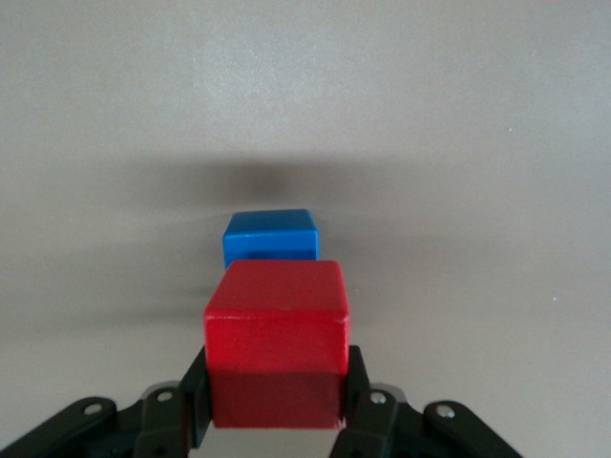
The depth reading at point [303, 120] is 22.1 centimeters.
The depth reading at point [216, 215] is 23.2 centimeters.
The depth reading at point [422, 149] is 23.1 centimeters.
